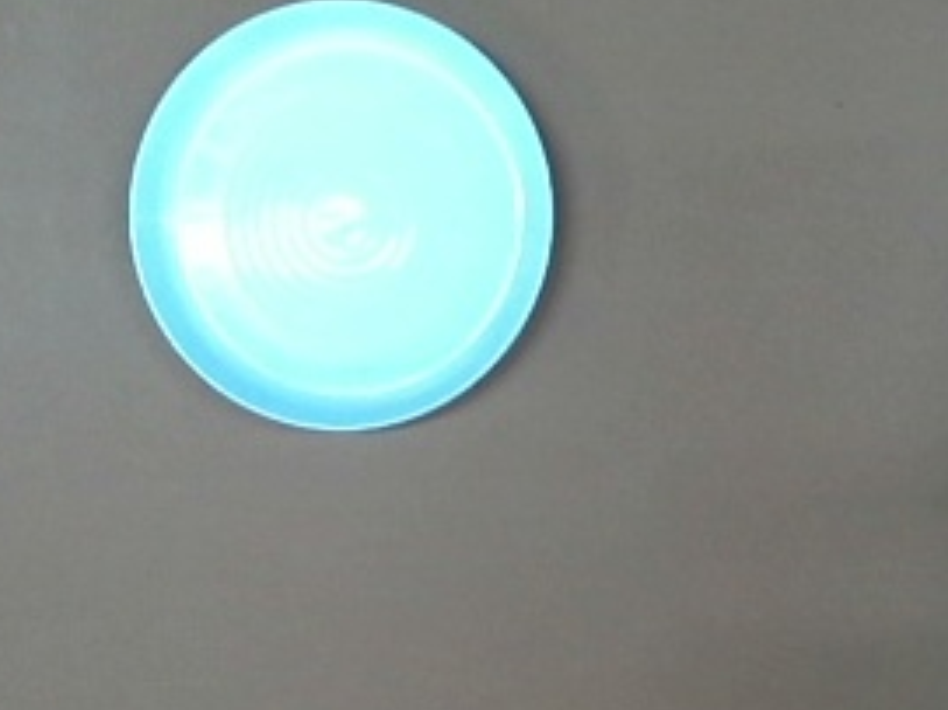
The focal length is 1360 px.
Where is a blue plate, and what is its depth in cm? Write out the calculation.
Position in the image: (341, 204)
Edges: (341, 1), (341, 428)
Span in the image = 428 − 1 = 427 px
Physical span ≈ 18.4 cm
Depth = focal length × physical span ÷ span in the image = 1360 × 18.4 ÷ 427 = 58.6 cm
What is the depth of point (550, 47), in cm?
59.3
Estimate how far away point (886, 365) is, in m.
0.60
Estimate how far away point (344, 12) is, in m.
0.58
